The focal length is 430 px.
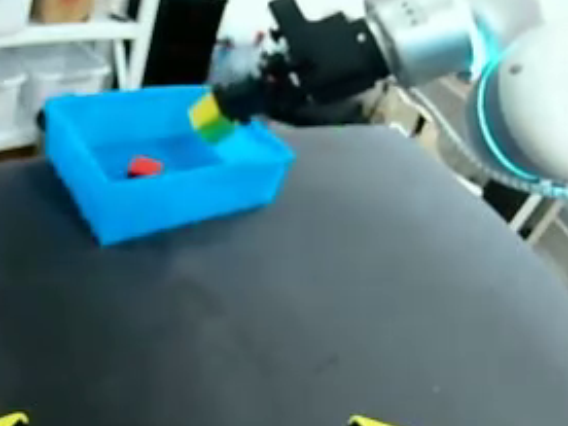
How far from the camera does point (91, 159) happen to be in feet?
1.133

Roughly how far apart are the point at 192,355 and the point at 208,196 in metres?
0.169

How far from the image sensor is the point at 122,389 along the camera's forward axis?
27.1 centimetres

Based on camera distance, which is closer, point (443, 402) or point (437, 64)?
point (437, 64)

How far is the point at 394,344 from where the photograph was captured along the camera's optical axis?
0.422 metres

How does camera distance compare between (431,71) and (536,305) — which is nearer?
(431,71)

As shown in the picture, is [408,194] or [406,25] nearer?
[406,25]

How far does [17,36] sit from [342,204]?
116.1cm

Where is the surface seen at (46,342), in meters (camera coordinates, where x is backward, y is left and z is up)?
(-0.272, 0.172, -0.094)

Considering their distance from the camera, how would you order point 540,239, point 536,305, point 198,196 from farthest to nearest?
point 540,239
point 536,305
point 198,196

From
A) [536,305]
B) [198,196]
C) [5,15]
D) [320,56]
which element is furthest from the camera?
[5,15]

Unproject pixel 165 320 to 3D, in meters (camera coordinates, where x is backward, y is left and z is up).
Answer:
(-0.335, 0.095, -0.087)

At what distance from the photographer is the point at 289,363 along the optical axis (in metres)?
0.352

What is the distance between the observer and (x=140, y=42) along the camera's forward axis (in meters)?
1.473

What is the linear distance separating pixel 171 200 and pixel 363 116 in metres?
1.453

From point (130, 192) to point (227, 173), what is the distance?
108mm

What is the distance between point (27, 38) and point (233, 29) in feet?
4.314

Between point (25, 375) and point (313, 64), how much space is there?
34.0 cm

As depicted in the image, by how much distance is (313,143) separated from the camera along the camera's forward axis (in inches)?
28.19

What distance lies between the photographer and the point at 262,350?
13.81 inches

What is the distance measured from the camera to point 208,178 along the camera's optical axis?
40.8 cm

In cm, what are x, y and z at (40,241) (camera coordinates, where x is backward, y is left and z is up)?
(-34.2, 21.5, -2.2)

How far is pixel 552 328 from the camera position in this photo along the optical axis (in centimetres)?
59.3
